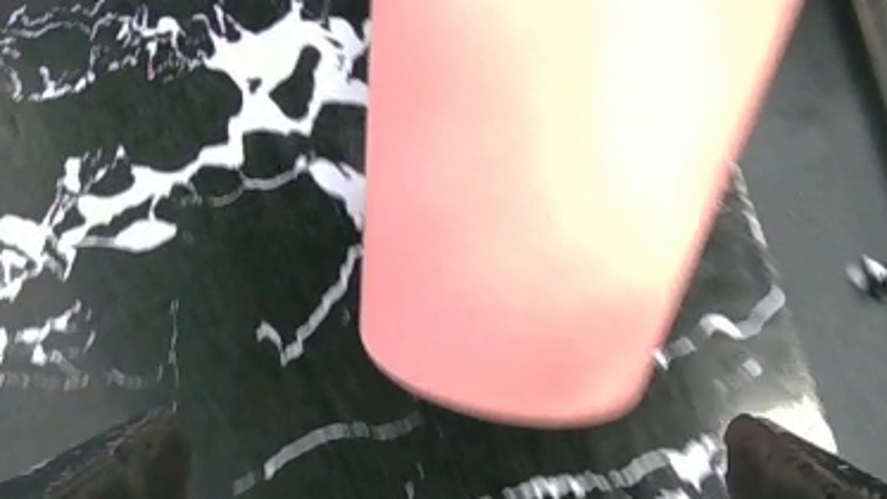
- In the direction the fingers point, how far is the salmon-pink cup at (579, 70) ahead of the jaws? Use a full sentence.
- The along-axis distance from the fingertips to the salmon-pink cup at (579, 70) works out to 40mm.
- To center the gripper on the salmon-pink cup at (579, 70), go left or right? Use a full sentence.
- In the photo, the salmon-pink cup at (579, 70) is found to the right of the gripper.
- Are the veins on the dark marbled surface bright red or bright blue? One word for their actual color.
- White
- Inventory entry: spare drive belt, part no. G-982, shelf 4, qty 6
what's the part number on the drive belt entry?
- The part number is G-982.
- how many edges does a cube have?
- A cube has 12 edges.
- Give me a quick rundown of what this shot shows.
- A smooth pink tapered object, likely a cup, is held or sits over a dark marble-patterned surface with white veins, with two dark gripper tips at the bottom corners.
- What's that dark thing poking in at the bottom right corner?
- a gripper fingertip
